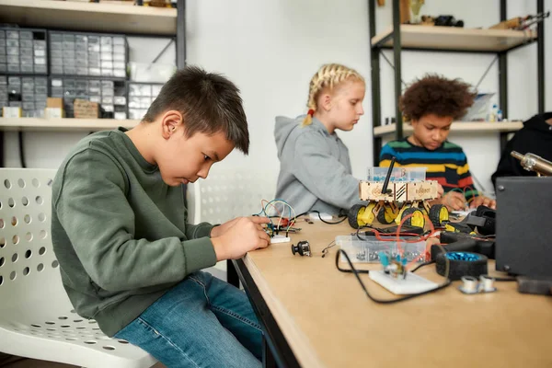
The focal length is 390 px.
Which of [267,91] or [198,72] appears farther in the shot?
[267,91]

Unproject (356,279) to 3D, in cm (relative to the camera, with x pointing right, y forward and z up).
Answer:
(11, 52, -13)

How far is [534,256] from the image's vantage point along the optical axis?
0.50 meters

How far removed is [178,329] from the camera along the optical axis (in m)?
0.76

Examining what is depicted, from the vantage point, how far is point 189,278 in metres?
0.93

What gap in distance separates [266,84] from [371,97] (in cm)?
62

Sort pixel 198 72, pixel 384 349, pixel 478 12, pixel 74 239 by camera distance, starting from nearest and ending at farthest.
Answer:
pixel 384 349 → pixel 74 239 → pixel 198 72 → pixel 478 12

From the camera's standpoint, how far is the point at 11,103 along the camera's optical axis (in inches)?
65.5

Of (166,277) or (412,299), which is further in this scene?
(166,277)

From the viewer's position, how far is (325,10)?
7.23 ft

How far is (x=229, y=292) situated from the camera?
3.38ft

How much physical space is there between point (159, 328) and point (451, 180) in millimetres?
1680

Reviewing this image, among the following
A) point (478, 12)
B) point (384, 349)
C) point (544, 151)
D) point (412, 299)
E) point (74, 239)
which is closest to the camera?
point (384, 349)

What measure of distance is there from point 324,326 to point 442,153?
187 centimetres

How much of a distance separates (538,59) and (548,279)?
2.27m

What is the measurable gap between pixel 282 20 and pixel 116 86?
38.5 inches

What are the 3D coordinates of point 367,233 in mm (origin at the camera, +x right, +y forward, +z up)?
(191, 806, -103)

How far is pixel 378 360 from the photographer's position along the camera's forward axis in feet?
1.00

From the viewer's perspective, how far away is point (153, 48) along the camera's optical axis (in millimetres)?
1977

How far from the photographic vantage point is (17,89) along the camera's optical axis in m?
1.66

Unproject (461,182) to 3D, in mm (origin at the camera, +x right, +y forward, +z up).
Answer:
(963, 2006, 7)

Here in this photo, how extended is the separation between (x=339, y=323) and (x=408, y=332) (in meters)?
0.06
